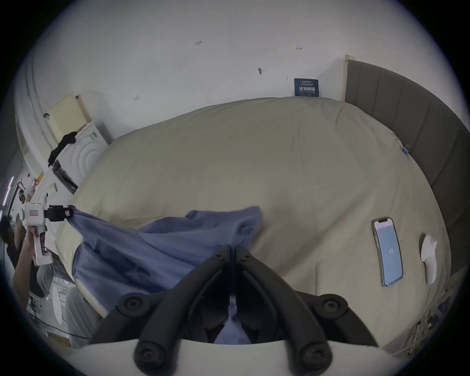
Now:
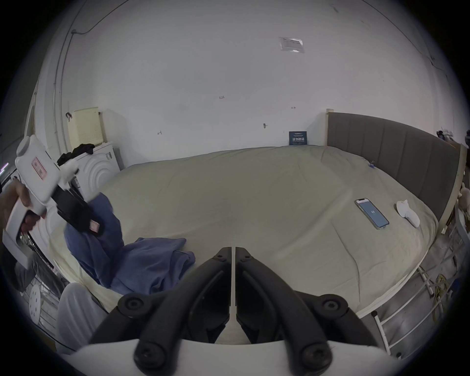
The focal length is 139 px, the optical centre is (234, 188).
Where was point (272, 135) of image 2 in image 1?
[272, 82]
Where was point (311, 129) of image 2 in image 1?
[324, 78]
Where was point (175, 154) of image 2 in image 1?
[158, 117]
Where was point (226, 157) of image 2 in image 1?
[206, 116]
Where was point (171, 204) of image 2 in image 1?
[126, 201]
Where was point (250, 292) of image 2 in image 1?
on the gripper
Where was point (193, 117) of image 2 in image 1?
[169, 73]
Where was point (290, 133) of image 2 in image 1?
[296, 80]
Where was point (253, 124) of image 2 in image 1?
[245, 71]
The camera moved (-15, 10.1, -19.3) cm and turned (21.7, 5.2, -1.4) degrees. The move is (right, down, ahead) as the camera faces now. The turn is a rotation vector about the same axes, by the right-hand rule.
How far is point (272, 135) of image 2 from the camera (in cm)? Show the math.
In image 1: (272, 82)
Lens distortion: too large to triangulate
Depth: about 113.7 cm
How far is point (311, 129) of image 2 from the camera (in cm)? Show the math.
In image 1: (324, 78)
Lens distortion: too large to triangulate
Depth: about 108.3 cm
